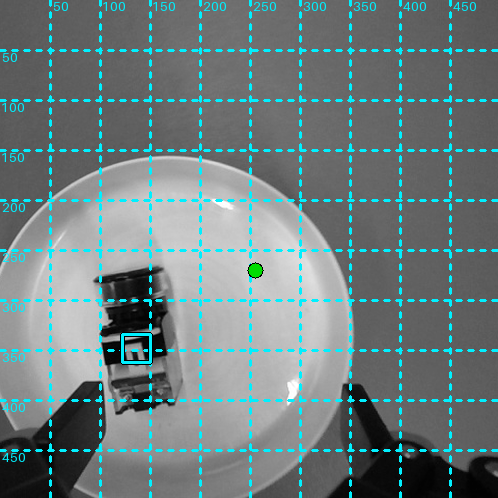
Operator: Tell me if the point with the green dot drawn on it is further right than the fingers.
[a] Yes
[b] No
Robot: a
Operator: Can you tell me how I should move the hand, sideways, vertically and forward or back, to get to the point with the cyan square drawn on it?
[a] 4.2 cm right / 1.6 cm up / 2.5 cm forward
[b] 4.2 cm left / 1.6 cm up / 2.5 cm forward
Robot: b
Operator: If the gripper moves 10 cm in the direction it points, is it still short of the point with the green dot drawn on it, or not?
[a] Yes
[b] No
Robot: b
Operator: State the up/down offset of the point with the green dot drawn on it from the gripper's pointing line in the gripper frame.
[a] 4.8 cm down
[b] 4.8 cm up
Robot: b
